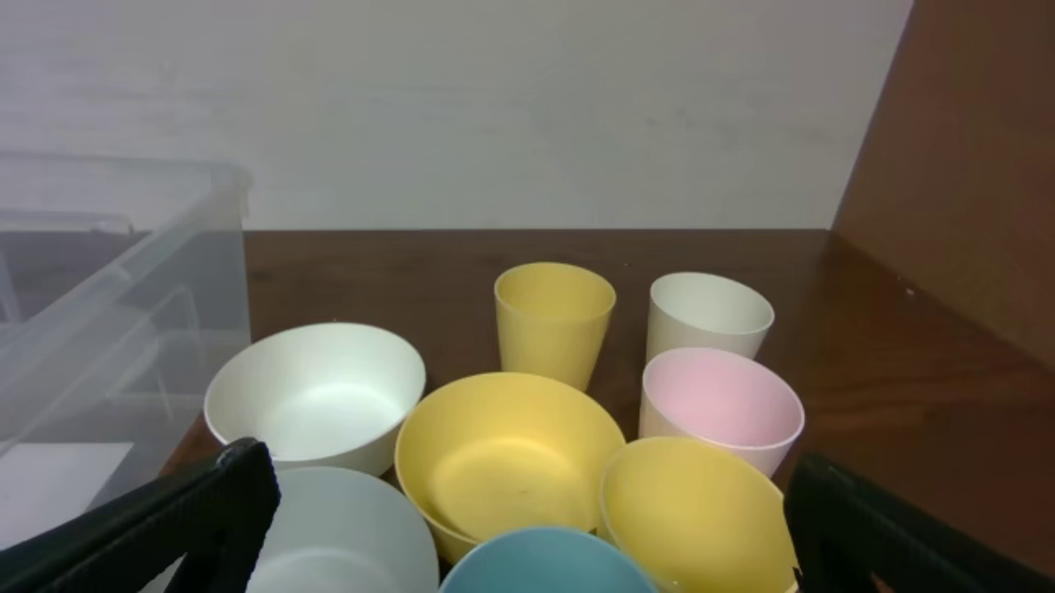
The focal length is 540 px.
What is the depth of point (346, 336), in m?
0.355
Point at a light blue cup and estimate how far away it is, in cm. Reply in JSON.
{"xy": [539, 559], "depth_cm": 19.4}
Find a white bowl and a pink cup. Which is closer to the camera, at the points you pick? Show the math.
White bowl: pixel (317, 392), depth ~ 35.6 cm
Pink cup: pixel (719, 401), depth ~ 30.7 cm
Comparison: 30.7 < 35.6
Closer: pink cup
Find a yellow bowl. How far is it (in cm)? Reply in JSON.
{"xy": [506, 443], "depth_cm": 33.4}
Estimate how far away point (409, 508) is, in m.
0.237
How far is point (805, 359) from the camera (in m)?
0.445
